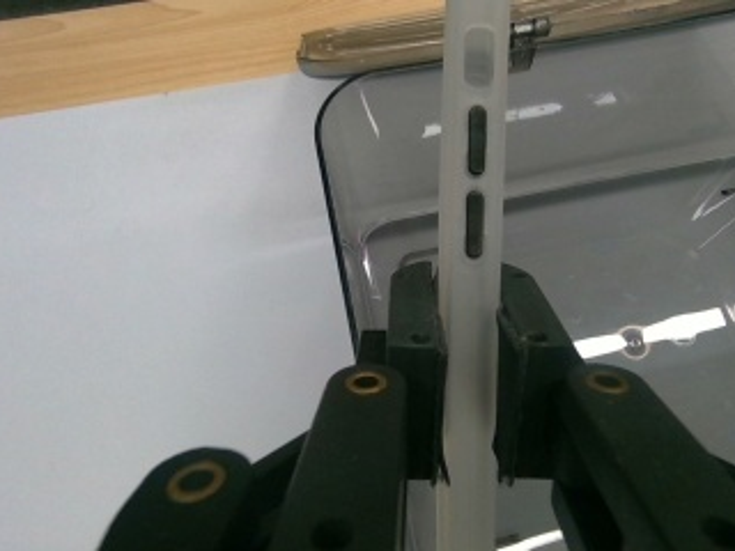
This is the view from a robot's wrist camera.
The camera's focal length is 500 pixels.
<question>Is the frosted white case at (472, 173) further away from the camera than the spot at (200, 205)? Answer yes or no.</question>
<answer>no</answer>
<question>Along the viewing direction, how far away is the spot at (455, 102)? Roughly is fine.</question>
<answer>approximately 9 cm</answer>
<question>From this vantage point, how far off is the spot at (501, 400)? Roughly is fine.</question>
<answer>approximately 8 cm</answer>
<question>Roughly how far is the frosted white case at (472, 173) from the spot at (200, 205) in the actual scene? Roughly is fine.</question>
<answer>approximately 19 cm</answer>
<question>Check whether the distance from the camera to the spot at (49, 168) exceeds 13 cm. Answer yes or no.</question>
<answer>yes</answer>
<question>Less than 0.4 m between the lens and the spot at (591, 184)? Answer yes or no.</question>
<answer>yes</answer>
